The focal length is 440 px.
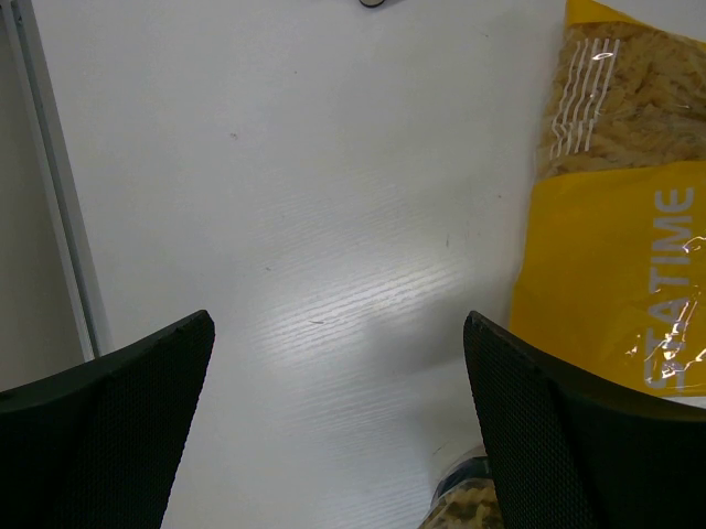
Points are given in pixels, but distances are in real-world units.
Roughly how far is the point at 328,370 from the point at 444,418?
0.298ft

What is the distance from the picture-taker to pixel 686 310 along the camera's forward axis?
0.732ft

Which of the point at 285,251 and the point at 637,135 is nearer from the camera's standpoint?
the point at 637,135

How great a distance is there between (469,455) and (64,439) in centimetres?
28.1

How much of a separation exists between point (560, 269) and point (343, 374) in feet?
0.553

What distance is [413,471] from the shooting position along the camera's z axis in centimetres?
31.0

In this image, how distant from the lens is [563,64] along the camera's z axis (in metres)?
0.302

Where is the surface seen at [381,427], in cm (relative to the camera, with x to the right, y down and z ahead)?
(2.1, 11.6, 31.7)

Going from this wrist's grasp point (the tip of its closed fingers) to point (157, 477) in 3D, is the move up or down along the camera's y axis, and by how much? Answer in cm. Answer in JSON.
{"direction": "down", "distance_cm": 3.5}

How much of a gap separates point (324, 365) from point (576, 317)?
0.578 feet

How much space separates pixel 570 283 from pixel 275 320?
0.211 metres

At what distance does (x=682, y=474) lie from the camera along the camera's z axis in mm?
53

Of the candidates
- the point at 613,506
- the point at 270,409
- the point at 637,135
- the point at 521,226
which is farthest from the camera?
the point at 270,409

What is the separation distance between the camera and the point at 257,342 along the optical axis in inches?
13.36

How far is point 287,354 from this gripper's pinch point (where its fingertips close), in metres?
0.196

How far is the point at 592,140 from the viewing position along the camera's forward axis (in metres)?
0.284

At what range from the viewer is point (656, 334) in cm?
22.8

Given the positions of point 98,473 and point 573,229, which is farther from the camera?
point 573,229

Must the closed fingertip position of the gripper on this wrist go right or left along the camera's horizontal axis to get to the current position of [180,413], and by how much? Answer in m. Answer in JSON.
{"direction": "left", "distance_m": 0.042}

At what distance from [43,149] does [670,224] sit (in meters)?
0.515

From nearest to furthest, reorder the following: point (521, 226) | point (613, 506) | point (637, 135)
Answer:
point (613, 506) → point (637, 135) → point (521, 226)

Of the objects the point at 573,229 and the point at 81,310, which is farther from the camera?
the point at 81,310

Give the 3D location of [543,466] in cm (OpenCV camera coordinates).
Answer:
(3.8, 3.9, 8.5)

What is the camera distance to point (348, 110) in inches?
13.53

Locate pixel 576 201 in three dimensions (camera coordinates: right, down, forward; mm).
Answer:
(146, -44, 281)

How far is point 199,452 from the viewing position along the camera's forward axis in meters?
0.340

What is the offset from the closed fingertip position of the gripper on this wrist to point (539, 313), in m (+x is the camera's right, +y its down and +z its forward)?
(0.130, 0.013, 0.137)
